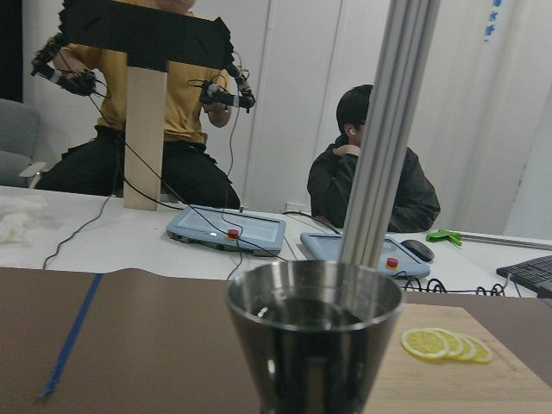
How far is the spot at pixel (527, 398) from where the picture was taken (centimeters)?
Around 45.3 centimeters
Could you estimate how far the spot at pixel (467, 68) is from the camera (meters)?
Around 2.568 meters
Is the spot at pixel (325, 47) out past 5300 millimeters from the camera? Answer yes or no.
No
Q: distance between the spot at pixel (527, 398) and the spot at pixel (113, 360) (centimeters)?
Around 46.4 centimeters
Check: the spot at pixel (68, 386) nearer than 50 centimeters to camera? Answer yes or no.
Yes
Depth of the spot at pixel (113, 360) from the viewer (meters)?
Around 0.429 meters
